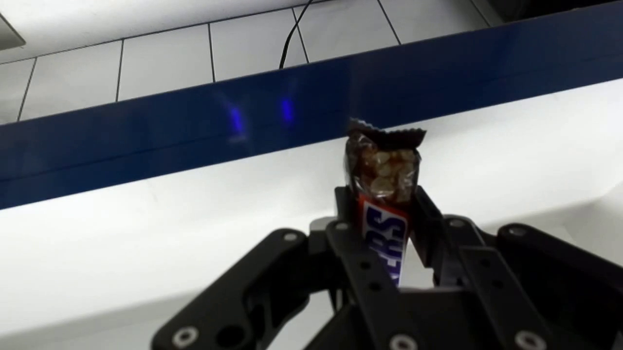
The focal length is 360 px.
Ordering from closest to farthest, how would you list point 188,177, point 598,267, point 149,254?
point 598,267 → point 188,177 → point 149,254

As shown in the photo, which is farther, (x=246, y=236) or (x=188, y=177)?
(x=246, y=236)

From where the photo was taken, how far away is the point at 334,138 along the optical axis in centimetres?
22.7

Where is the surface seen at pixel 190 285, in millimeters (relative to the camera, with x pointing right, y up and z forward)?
(-135, -125, 386)

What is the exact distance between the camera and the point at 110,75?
773 millimetres

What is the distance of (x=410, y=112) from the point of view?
234mm

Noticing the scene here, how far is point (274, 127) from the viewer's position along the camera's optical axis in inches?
9.27

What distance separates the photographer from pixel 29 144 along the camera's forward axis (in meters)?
0.242

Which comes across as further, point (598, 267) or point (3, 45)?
point (3, 45)

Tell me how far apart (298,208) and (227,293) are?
0.645 ft

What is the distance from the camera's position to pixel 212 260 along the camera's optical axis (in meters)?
0.340

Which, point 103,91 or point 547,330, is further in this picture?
point 103,91

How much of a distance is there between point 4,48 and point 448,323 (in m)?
1.059

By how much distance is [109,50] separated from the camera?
0.817 m

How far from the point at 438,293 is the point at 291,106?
176 millimetres

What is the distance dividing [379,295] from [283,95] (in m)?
0.189

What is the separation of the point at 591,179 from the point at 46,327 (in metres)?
0.617

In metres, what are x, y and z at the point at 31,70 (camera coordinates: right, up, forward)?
(-0.638, 0.226, 0.800)

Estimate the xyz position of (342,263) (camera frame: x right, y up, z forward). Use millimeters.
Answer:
(8, -26, 100)

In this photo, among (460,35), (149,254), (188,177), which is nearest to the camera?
(188,177)

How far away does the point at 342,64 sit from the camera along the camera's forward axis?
26.3cm

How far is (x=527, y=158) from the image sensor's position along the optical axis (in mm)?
298

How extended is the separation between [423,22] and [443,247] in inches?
31.40
